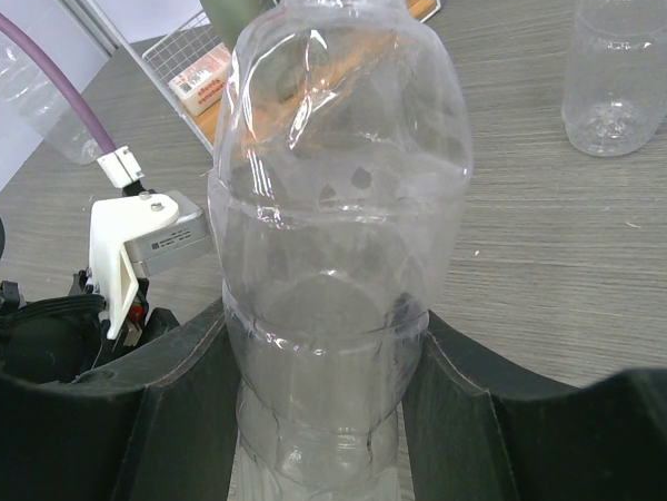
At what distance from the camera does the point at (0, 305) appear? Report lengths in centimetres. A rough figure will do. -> It's roughly 20 cm from the lens.
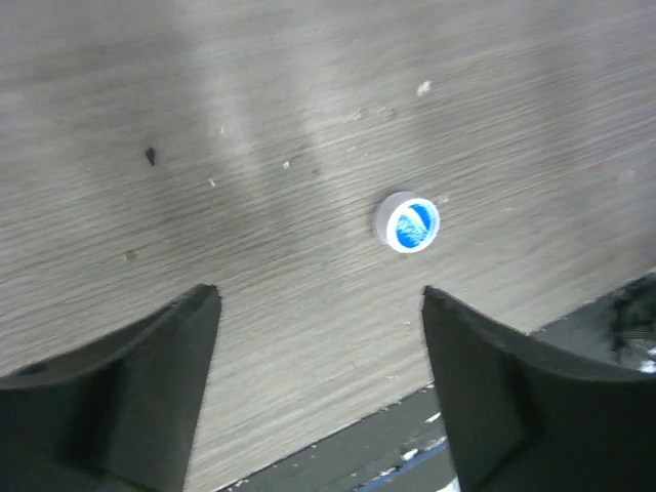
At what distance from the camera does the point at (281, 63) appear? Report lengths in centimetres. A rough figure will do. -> It's roughly 17 cm from the lens.
